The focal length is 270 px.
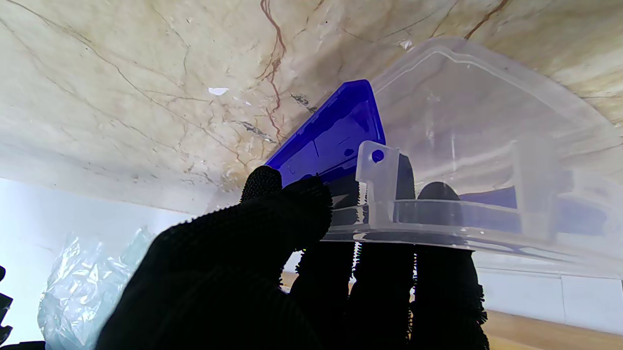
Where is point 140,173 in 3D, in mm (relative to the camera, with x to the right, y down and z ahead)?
(-241, -2, 378)

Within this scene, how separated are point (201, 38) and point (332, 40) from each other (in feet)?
0.171

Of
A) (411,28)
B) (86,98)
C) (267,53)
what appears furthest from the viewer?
(86,98)

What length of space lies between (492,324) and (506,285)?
0.180 feet

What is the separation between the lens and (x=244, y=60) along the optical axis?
0.119 m

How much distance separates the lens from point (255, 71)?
126mm

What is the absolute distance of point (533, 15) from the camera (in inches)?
3.25

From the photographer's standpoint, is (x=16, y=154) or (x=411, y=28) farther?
(x=16, y=154)

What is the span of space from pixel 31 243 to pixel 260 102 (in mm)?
1053

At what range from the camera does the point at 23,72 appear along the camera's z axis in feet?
0.495

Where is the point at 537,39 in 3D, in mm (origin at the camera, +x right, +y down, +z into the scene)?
(74, -44, 90)

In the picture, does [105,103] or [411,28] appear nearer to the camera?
[411,28]

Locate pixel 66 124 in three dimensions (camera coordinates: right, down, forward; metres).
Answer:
(-0.207, -0.042, 0.226)

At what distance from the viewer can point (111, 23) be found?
0.107 m

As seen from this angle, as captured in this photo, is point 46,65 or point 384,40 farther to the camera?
point 46,65

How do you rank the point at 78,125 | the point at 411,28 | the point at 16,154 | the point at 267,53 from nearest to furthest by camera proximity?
the point at 411,28
the point at 267,53
the point at 78,125
the point at 16,154

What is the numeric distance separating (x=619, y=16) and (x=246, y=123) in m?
0.166

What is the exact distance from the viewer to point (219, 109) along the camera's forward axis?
0.165m

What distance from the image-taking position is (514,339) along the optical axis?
331 mm

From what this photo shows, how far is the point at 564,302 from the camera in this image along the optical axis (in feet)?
1.003

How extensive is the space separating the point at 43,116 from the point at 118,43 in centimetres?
16.2

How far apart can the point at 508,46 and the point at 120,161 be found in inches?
15.00

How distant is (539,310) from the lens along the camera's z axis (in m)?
0.322
